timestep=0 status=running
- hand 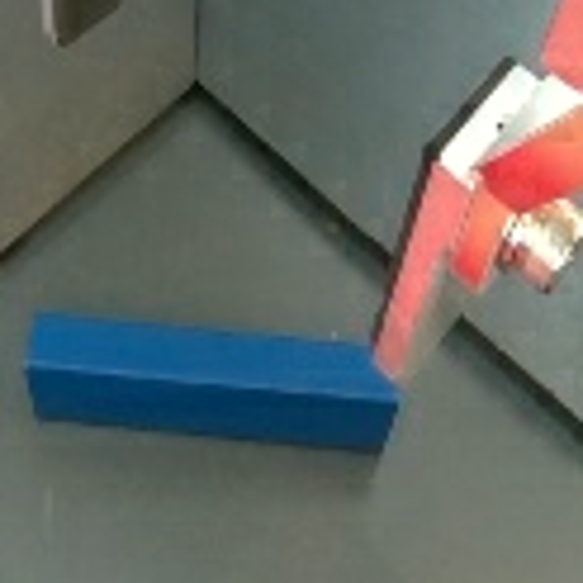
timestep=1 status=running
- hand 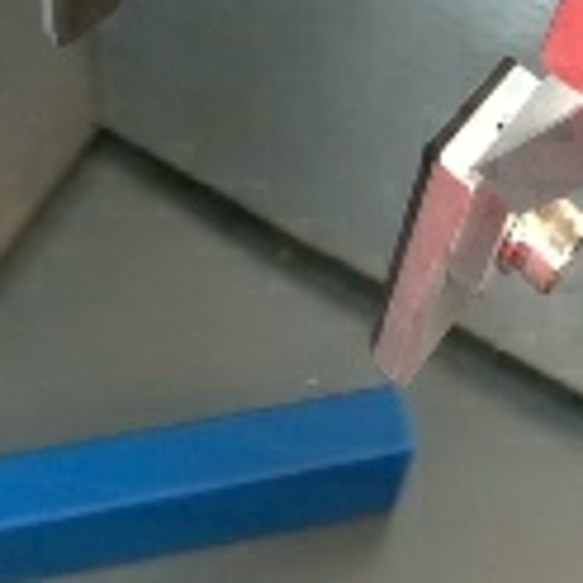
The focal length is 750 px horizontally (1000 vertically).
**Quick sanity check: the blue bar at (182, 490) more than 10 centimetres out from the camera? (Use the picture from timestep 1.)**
yes

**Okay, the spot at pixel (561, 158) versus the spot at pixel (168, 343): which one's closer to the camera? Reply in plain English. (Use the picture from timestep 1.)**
Between the spot at pixel (168, 343) and the spot at pixel (561, 158), the nearer to the camera turns out to be the spot at pixel (561, 158).

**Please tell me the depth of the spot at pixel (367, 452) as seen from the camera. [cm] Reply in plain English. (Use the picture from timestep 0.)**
Seen from the camera, the spot at pixel (367, 452) lies at a depth of 32.3 centimetres.

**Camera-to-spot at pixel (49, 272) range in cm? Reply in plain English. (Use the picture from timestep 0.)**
In camera coordinates, the spot at pixel (49, 272) has a depth of 34.5 centimetres.

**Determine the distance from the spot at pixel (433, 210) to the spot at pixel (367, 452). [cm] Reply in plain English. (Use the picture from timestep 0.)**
The spot at pixel (367, 452) lies at a distance from the spot at pixel (433, 210) of about 21.2 centimetres.

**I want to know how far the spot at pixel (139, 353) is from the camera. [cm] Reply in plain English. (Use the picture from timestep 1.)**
The estimated depth of the spot at pixel (139, 353) from the camera is 29.3 centimetres.

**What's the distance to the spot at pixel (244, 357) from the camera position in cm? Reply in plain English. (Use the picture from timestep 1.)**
The range from the camera to the spot at pixel (244, 357) is 29.8 centimetres.

